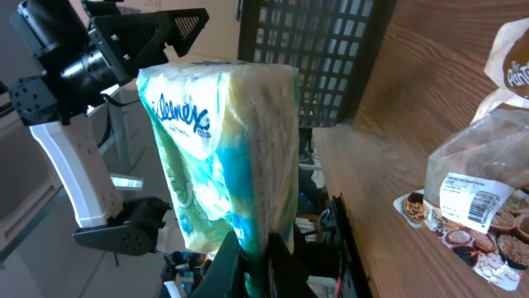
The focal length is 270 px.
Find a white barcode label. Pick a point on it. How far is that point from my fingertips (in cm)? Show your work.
Where the fingertips would meet: pixel (261, 246), depth ~ 9.5 cm
White barcode label: pixel (473, 195), depth ~ 19.6 cm
Ahead = object depth - fingertip depth = 19.6 - 9.5 = 10.1 cm
Right of the fingertips ~ 15.6 cm
Down from the fingertips ~ 0.1 cm
Straight-line distance = sqrt(ahead**2 + right**2 + down**2) = sqrt(10.1**2 + 15.6**2 + 0.1**2) = 18.6 cm
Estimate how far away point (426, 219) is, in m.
0.25
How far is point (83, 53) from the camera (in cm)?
33.9
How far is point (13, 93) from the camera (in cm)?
34.3
